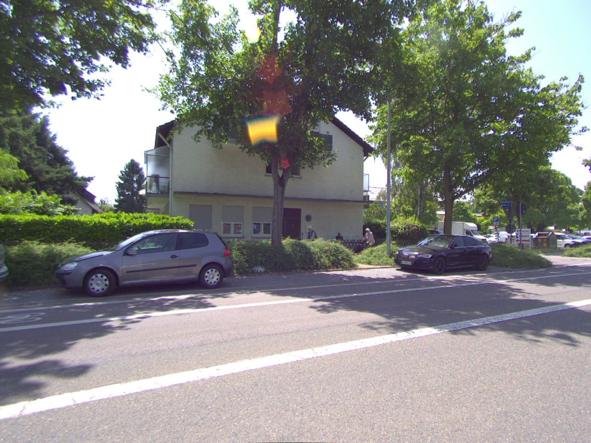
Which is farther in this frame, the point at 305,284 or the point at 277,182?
the point at 277,182

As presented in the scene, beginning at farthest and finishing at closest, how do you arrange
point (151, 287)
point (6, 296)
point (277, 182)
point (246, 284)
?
point (277, 182), point (246, 284), point (151, 287), point (6, 296)

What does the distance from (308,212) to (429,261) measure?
1010 cm

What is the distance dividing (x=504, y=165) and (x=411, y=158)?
4.72 metres

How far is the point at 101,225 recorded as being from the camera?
45.8ft

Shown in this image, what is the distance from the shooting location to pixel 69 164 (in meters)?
42.1

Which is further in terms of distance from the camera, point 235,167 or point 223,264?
point 235,167

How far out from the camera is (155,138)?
868 inches

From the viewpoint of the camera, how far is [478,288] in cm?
927

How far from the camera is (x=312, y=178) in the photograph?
22879 millimetres

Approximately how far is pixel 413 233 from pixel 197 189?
13.2 metres

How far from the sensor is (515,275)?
1231 centimetres

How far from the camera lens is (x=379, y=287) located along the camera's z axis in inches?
370

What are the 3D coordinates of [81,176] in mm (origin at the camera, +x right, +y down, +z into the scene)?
(-25650, -5220, 43554)

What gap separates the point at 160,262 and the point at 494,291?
8.03m

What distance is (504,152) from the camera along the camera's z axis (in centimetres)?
1876

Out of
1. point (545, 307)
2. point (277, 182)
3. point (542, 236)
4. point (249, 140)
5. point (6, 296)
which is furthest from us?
point (542, 236)

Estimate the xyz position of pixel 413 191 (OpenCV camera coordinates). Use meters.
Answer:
(9.35, -2.29, 28.99)

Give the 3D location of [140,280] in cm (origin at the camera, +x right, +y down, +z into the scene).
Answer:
(-371, 136, 868)

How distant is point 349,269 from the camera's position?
13.3m

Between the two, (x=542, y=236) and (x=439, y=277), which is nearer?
(x=439, y=277)

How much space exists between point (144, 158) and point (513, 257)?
1982 centimetres

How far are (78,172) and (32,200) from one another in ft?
96.3
